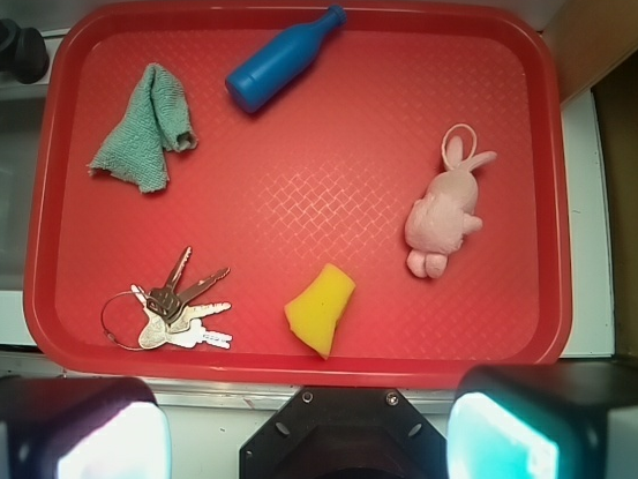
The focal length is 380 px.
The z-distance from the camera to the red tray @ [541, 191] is 11.9 inches.
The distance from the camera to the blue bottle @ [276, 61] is 11.7 inches.
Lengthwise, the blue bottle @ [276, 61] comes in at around 4.7 inches.
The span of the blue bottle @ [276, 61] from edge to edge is 1.3 inches.
